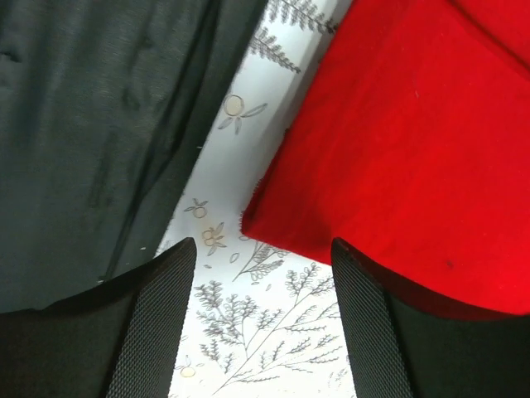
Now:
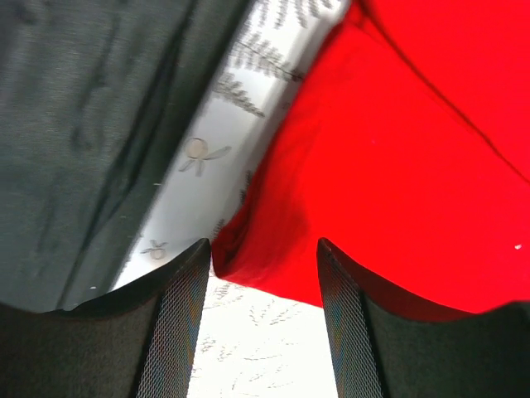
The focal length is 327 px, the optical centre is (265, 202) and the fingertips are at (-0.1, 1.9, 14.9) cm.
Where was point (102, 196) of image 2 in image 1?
[148, 154]
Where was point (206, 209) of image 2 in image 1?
[243, 167]
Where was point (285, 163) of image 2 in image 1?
[314, 125]
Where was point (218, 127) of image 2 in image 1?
[254, 84]
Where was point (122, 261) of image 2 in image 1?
[168, 220]
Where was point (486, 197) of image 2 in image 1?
out of view
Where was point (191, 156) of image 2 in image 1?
[229, 113]
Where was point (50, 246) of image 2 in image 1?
[105, 203]
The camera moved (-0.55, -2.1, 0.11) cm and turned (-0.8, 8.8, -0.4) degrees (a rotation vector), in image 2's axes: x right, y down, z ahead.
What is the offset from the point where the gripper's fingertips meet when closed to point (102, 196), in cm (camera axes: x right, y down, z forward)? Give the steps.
Same point in image 1: (148, 154)
Lens distortion: small
Corrected for the turn = (148, 154) rotated by (0.8, -8.8, 0.4) degrees = (88, 145)
Parallax in y = 145 - 196 = -51 px
Pixels from centre = 145 - 202 = -57 px
Depth = (focal length * move down - pixels from centre * move ahead) / parallax = (327 * (-2.1) - (-57) * 0.11) / (-51) = (-686.7 - (-6.27)) / (-51) = -680.43 / (-51) = 13.3 cm
Right of the camera = (x - centre x) * depth / focal length = (102 - 265) * 13.3 / 327 = -6.6 cm
Down from the camera = (y - centre y) * depth / focal length = (196 - 202) * 13.3 / 327 = -0.2 cm
From the fingertips = (right, down, depth) - fingertips = (-6.6, -0.2, 13.3) - (-0.1, 1.9, 14.9) = (-6.5, -2.1, -1.6) cm
Between the fingers? no
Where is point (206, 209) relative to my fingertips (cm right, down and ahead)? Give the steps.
Same point in image 1: (243, 167)
Lens distortion: small
Corrected for the turn = (243, 167) rotated by (0.8, -8.8, 0.4) degrees = (192, 161)
Parallax in y = 161 - 209 = -48 px
Pixels from centre = 161 - 202 = -41 px
Depth = (focal length * move down - pixels from centre * move ahead) / parallax = (327 * (-2.1) - (-41) * 0.11) / (-48) = (-686.7 - (-4.51)) / (-48) = -682.19 / (-48) = 14.2 cm
Right of the camera = (x - centre x) * depth / focal length = (206 - 265) * 14.2 / 327 = -2.6 cm
Down from the camera = (y - centre y) * depth / focal length = (209 - 202) * 14.2 / 327 = 0.3 cm
From the fingertips = (right, down, depth) - fingertips = (-2.6, 0.3, 14.2) - (-0.1, 1.9, 14.9) = (-2.5, -1.6, -0.7) cm
Between the fingers? maybe
